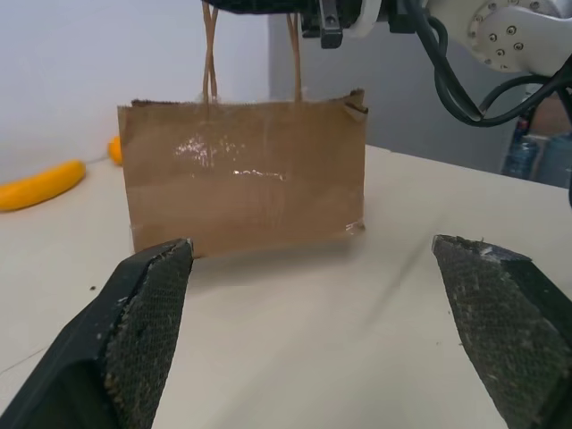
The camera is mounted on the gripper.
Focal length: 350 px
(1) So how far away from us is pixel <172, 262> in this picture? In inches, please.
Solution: 3.4 inches
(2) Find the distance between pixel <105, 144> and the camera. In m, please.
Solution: 0.680 meters
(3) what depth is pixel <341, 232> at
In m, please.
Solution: 0.325 meters
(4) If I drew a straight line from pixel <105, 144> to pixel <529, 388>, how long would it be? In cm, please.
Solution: 75.2 centimeters
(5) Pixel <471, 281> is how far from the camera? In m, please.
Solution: 0.083 meters
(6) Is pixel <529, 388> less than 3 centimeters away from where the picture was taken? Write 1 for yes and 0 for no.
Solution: 0
